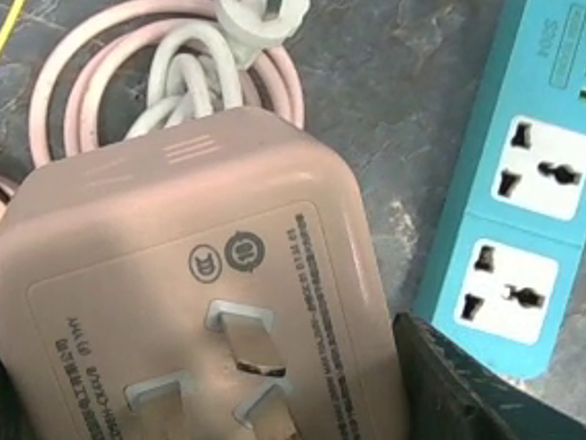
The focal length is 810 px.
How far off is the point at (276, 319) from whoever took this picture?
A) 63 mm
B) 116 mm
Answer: B)
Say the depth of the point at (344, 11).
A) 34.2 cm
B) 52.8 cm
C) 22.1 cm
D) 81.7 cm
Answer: A)
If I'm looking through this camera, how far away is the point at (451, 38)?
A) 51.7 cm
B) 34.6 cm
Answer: B)
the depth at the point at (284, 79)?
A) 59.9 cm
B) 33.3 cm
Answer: B)
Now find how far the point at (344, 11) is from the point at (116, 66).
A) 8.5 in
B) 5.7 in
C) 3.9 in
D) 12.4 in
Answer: C)
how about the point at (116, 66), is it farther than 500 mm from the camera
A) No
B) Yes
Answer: A)
